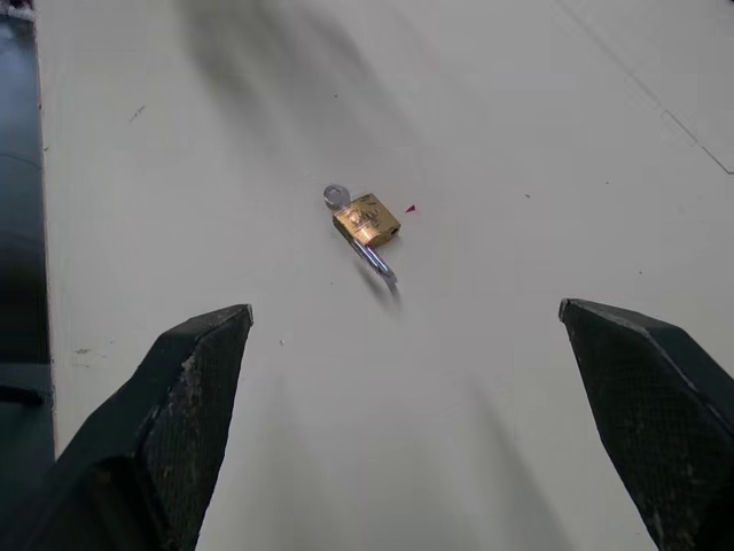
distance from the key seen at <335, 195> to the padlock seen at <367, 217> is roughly 24 mm
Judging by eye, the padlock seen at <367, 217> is 211 mm from the camera.
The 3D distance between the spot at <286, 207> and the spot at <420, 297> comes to 78 mm.
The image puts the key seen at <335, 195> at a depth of 224 mm.
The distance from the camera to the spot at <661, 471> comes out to 69 mm.
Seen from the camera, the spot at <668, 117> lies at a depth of 318 mm.
